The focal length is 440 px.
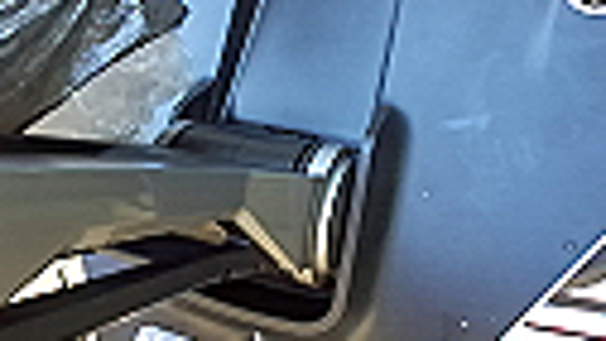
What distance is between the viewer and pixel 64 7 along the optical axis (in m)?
0.246

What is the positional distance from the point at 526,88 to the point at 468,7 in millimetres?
95

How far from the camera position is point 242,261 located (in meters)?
0.297

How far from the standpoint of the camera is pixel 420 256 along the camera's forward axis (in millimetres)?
374

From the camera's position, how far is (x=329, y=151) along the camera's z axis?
35.9 centimetres

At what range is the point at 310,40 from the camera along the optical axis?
1.573ft

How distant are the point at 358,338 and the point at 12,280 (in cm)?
29.7

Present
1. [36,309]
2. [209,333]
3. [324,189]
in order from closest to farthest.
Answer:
1. [36,309]
2. [324,189]
3. [209,333]

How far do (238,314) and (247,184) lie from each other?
0.653 ft

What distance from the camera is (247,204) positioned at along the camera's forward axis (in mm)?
267

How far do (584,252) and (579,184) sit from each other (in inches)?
2.16

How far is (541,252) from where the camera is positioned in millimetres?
347

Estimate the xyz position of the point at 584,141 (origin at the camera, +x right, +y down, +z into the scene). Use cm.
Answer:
(23.6, -2.4, 34.6)

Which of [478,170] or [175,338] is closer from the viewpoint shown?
[478,170]

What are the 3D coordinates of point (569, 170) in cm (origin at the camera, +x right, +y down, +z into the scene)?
(22.4, 0.0, 34.7)

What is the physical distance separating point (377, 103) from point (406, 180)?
0.274 feet

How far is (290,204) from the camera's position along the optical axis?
30.9 cm

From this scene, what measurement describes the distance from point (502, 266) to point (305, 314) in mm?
175

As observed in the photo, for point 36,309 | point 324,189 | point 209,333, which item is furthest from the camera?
point 209,333

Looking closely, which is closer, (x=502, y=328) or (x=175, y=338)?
(x=502, y=328)

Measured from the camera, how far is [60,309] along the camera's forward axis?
0.614ft

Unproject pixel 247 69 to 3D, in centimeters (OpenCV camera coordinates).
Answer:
(-6.4, -11.8, 50.9)

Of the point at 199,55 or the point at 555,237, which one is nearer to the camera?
the point at 555,237
